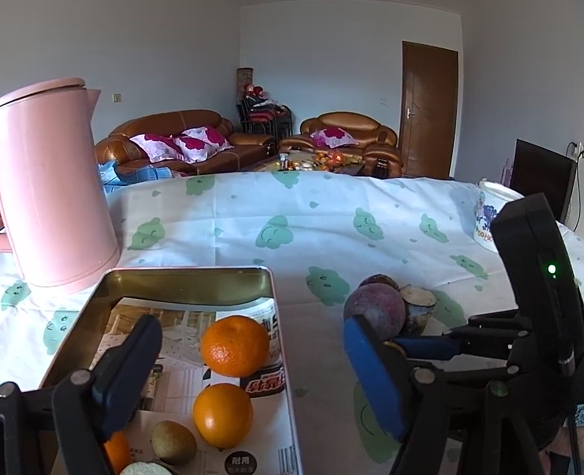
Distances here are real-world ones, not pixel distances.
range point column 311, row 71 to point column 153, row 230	14 feet.
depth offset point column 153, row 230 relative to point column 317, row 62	-11 feet.
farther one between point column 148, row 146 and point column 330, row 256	Point column 148, row 146.
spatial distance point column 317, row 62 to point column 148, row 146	10 feet.
